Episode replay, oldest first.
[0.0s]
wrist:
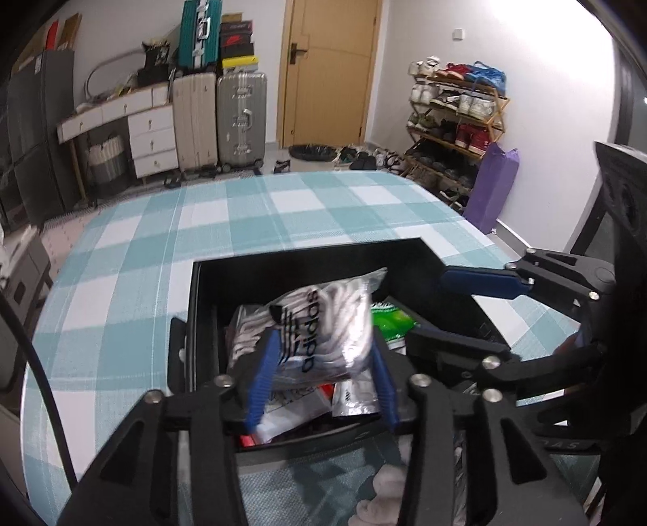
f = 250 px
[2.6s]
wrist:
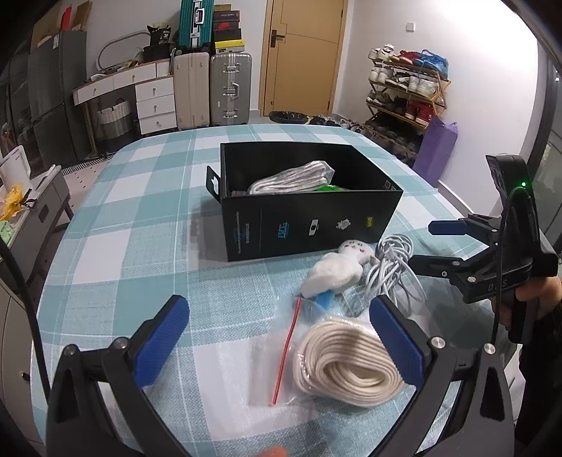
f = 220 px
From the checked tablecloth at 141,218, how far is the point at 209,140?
Roughly 272 mm

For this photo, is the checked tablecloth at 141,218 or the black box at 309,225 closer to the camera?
The black box

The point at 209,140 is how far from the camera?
Roughly 430 mm

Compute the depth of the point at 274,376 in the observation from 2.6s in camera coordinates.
Roughly 129 mm

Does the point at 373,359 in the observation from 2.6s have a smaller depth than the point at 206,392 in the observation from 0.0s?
No

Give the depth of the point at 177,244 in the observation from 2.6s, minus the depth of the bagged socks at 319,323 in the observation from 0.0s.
92 mm

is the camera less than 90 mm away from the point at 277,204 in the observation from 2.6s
No

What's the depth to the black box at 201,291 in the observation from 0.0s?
Roughly 140 mm

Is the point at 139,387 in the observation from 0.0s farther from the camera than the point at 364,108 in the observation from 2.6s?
No

